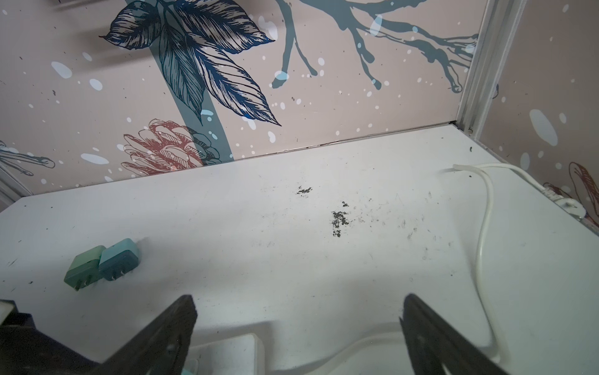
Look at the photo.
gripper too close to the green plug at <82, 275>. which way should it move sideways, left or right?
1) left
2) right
2)
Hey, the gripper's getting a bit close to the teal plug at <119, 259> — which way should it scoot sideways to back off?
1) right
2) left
1)
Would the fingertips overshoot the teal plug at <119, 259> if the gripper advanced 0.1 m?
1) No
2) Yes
1)
